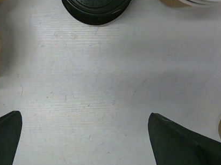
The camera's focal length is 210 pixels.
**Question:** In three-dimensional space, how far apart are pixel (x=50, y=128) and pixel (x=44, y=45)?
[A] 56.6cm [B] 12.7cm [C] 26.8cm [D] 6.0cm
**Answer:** B

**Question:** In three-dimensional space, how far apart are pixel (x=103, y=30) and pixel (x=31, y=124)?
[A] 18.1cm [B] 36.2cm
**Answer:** A

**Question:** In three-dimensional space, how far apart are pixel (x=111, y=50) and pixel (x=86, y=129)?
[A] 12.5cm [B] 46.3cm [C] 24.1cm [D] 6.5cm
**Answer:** A

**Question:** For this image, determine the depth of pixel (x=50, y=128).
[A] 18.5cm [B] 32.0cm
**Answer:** B

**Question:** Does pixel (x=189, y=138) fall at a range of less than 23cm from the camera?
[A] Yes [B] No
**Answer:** A

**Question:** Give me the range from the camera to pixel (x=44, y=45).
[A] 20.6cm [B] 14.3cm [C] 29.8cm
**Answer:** C

